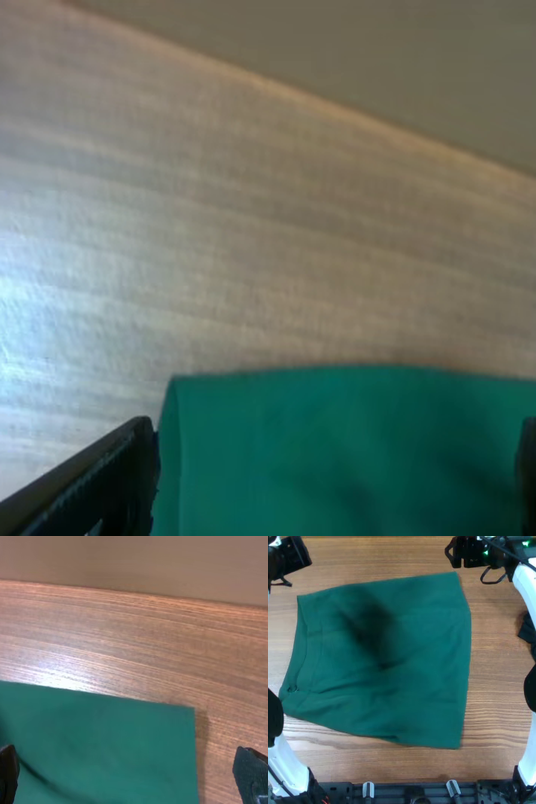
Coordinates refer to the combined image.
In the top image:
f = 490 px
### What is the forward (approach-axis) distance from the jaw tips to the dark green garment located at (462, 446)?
162 mm.

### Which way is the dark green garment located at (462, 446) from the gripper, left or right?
Right.

